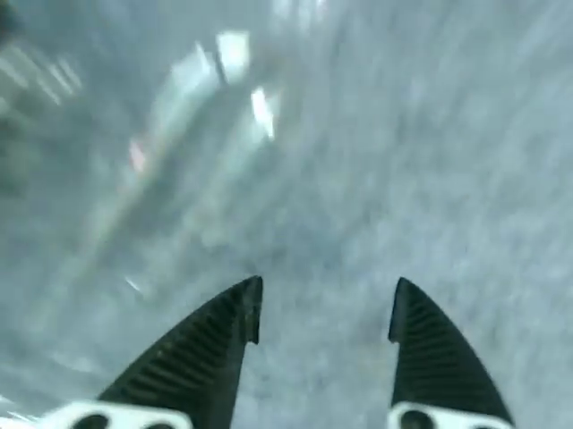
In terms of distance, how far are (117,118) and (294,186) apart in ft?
0.18

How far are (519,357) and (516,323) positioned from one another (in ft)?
0.05

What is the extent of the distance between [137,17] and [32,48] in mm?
31

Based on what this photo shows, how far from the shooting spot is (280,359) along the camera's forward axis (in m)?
0.15

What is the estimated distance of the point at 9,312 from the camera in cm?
14.5

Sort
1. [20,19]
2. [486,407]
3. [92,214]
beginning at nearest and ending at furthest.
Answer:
[486,407], [20,19], [92,214]

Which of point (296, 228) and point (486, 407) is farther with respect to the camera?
point (296, 228)

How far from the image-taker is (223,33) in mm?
105

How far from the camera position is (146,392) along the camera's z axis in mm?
81

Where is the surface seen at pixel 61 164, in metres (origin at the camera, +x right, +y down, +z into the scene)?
(-0.071, -0.015, 0.121)

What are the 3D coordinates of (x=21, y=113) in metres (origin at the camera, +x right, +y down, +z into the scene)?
(-0.079, -0.029, 0.115)

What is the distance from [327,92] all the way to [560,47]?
0.200ft

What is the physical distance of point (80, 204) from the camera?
126 mm

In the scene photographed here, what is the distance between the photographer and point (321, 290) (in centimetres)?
13.7

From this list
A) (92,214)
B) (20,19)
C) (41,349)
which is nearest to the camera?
(20,19)

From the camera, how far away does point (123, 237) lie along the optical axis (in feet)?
0.43

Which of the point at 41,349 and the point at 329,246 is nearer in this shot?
the point at 329,246

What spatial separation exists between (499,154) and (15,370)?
7.45 inches

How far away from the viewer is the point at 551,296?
0.443 feet

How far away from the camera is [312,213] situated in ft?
0.41

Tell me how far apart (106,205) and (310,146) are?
0.07 metres

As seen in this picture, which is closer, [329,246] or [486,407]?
[486,407]

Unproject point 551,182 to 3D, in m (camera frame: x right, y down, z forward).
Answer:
(0.075, -0.009, 0.119)
